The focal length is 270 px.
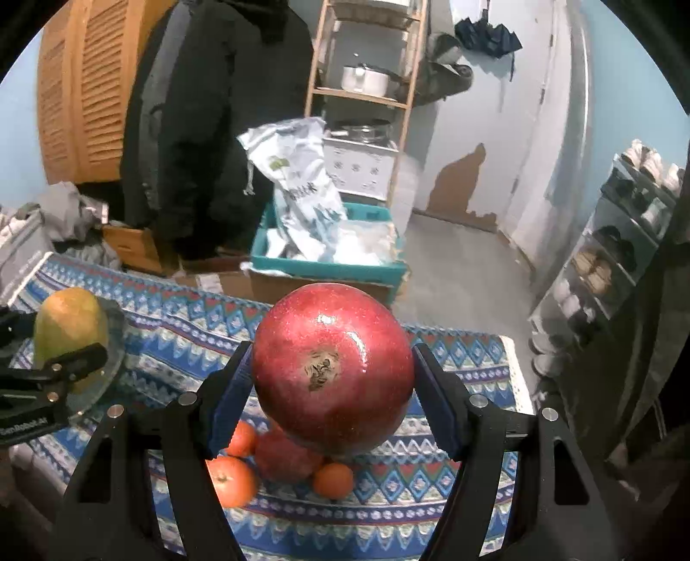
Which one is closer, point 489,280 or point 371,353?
point 371,353

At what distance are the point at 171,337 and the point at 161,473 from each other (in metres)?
0.199

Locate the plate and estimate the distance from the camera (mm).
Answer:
(113, 352), 313 mm

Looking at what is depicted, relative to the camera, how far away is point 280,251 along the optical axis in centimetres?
63.1

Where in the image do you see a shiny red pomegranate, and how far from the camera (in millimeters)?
[332,367], 86 millimeters

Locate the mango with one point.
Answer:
(69,328)

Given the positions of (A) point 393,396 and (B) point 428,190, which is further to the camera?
(B) point 428,190

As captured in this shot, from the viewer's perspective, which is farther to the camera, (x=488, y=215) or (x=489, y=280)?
(x=488, y=215)

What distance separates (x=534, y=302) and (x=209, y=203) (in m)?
1.543

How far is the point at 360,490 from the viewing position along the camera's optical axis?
244 mm

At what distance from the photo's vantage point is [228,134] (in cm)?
54.6

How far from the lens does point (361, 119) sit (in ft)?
2.710

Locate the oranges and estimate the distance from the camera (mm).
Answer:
(231, 481), 193 mm

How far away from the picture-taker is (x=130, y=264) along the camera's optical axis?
87.7 cm

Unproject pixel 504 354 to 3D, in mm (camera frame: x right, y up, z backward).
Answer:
(292, -129, -375)

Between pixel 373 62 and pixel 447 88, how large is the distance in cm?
34.1

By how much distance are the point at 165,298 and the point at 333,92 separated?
676 millimetres

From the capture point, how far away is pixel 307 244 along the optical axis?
0.622 meters

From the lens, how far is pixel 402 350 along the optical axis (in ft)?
0.315

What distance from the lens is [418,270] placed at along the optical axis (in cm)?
121.4

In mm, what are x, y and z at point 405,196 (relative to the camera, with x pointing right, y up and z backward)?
(316, 368, -1114)
